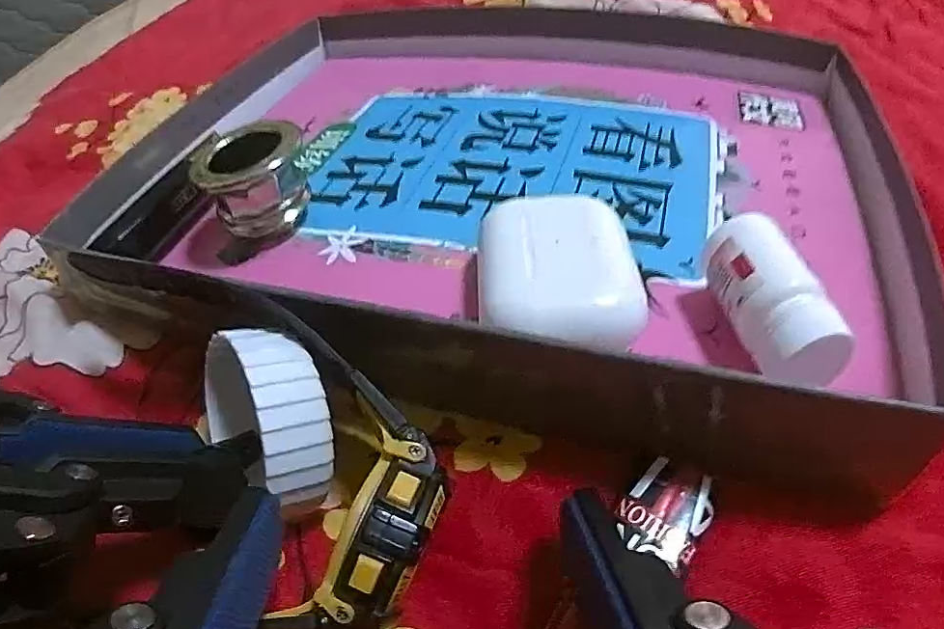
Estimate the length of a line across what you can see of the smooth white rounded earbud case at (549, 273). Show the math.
Real size ≈ 4.3 cm
Opposite edges: (478, 273), (639, 273)
Size in the image = 639 − 478 = 161 px
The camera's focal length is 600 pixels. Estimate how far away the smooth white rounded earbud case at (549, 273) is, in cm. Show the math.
Depth = focal length × real size / size in the image = 600 × 4.3 / 161 = 16.0 cm
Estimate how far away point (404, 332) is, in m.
0.138
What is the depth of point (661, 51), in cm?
26.0
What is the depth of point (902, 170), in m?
0.143
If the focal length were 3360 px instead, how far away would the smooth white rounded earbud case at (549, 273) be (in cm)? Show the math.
Depth = focal length × real size / size in the image = 3360 × 4.3 / 161 = 89.7 cm
